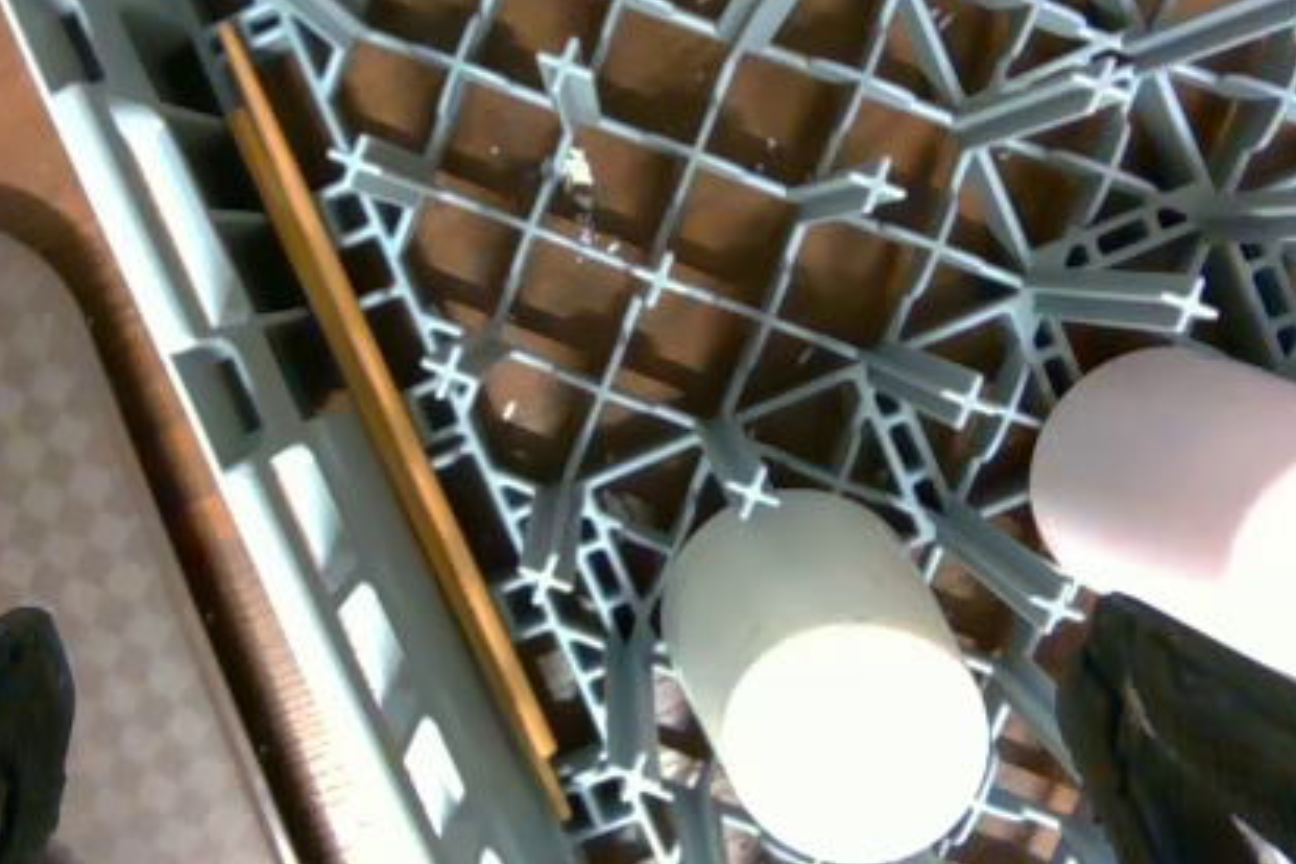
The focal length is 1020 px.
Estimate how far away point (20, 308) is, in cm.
33.6
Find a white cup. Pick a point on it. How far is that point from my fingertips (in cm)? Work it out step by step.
Where the fingertips would meet: at (548, 693), depth ≈ 9.5 cm
White cup: at (834, 699), depth ≈ 22.0 cm
Forward = object depth - fingertip depth = 22.0 - 9.5 = 12.5 cm
Right of the fingertips ≈ 6.2 cm
Down from the fingertips ≈ 4.7 cm
Distance = sqrt(forward^2 + right^2 + down^2) = sqrt(12.5^2 + 6.2^2 + 4.7^2) = 14.7 cm
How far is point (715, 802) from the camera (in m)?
0.311
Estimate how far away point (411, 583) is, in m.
0.295
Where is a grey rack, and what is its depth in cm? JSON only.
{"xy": [1281, 236], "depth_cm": 27.0}
